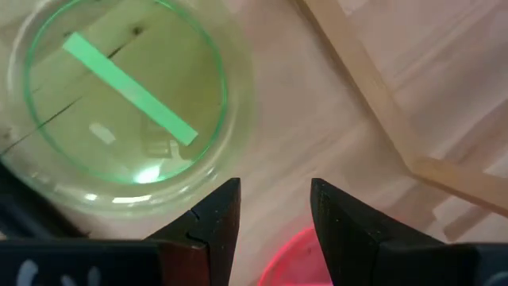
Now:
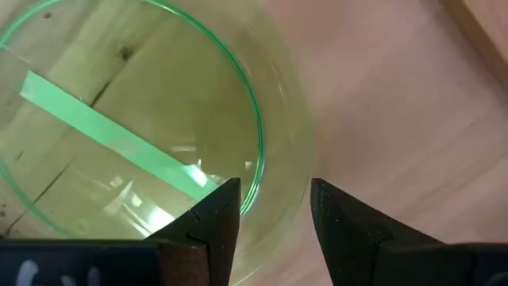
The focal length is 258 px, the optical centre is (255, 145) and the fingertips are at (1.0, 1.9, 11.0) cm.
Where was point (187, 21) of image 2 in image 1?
[181, 17]
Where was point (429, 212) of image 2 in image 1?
[315, 158]
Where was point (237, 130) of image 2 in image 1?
[207, 91]
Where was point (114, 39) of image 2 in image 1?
[131, 21]
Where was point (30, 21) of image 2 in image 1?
[83, 1]
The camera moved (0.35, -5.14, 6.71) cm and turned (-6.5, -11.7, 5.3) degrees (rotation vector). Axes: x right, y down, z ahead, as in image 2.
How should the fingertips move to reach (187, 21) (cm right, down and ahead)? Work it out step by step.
Same point in image 1: (181, 17)
Lens distortion: small
Corrected for the turn = (181, 17) rotated by (6.5, 11.7, -5.3) degrees = (220, -10)
Disparity in x = 220 - 187 = 33 px
Pixels from centre = 220 - 255 = -35 px
Depth = (focal length · move right - pixels from centre · move ahead) / disparity = (258 · 0.35 - (-35) · 6.71) / 33 = (90.3 - (-234.85)) / 33 = 325.15 / 33 = 9.9 cm
Right of the camera = (x - centre x) · depth / focal length = (187 - 255) · 9.9 / 258 = -2.6 cm
Down from the camera = (y - centre y) · depth / focal length = (21 - 145) · 9.9 / 258 = -4.8 cm
From the fingertips = (right, down, depth) - fingertips = (-2.6, -4.8, 9.9) - (1.0, 1.9, 11.0) = (-3.6, -6.7, -1.1) cm
If I closed now, would that point be between the fingertips? no
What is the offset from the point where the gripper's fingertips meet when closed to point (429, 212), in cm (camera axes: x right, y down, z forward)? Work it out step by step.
Same point in image 1: (315, 158)
Lens distortion: small
Corrected for the turn = (315, 158) rotated by (6.5, 11.7, -5.3) degrees = (374, 120)
Disparity in y = 120 - 212 = -92 px
Pixels from centre = 120 - 145 = -25 px
Depth = (focal length · move down - pixels from centre · move ahead) / disparity = (258 · (-5.14) - (-25) · 6.71) / (-92) = (-1326.12 - (-167.75)) / (-92) = -1158.37 / (-92) = 12.6 cm
Right of the camera = (x - centre x) · depth / focal length = (429 - 255) · 12.6 / 258 = 8.5 cm
Down from the camera = (y - centre y) · depth / focal length = (212 - 145) · 12.6 / 258 = 3.3 cm
From the fingertips = (right, down, depth) - fingertips = (8.5, 3.3, 12.6) - (1.0, 1.9, 11.0) = (7.5, 1.4, 1.6) cm
If I closed now, would that point be between the fingertips? no
